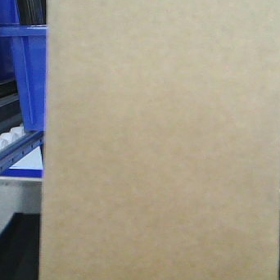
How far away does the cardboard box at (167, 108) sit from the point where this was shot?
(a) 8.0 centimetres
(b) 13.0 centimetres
a
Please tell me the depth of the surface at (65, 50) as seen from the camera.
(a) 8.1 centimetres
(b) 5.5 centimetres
a
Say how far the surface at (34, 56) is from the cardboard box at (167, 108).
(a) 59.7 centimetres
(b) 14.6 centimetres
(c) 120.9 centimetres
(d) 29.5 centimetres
a
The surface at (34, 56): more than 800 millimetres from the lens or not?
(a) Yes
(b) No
b
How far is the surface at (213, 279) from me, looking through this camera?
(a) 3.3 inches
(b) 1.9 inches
a
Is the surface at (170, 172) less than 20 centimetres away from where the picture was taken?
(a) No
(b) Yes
b
